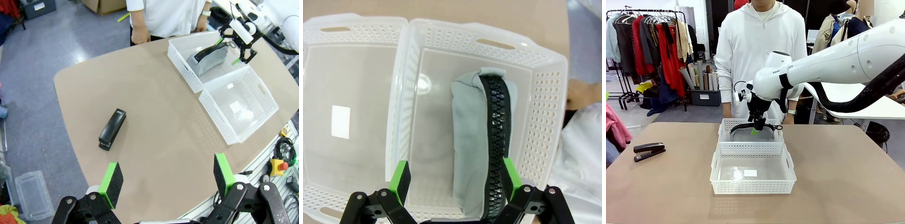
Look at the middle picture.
<question>Distance of the spot at pixel [492, 185] from camera < 0.1 m? Reply YES or NO.</question>
<answer>NO</answer>
<question>Say which is nearer to the lens: the grey pouch at [466, 140] or the spot at pixel [409, 205]. Answer in a sentence.</question>
<answer>Measured from the camera, the closer of the grey pouch at [466, 140] and the spot at pixel [409, 205] is the grey pouch at [466, 140].</answer>
<question>what depth is the spot at pixel [445, 175] at
A rough figure will do. Answer in a sentence.</question>
<answer>The distance between the lens and the spot at pixel [445, 175] is 0.26 m.</answer>
<question>What's the distance to the spot at pixel [561, 18] from the camera position? A rough figure will do. Answer in a sentence.</question>
<answer>Along the camera's viewing axis, the spot at pixel [561, 18] is 0.26 m out.</answer>
<question>how far is the grey pouch at [466, 140] from the spot at pixel [409, 205] in real life
A rough figure will do. Answer in a sentence.</question>
<answer>In the real scene, the spot at pixel [409, 205] and the grey pouch at [466, 140] are separated by 0.16 m, point to point.</answer>
<question>depth of the spot at pixel [427, 147]
A rough figure will do. Answer in a sentence.</question>
<answer>The spot at pixel [427, 147] is at a depth of 0.25 m.</answer>
<question>Quick one: depth of the spot at pixel [560, 35]? A rough figure will do. Answer in a sentence.</question>
<answer>The z-distance from the camera to the spot at pixel [560, 35] is 0.27 m.</answer>
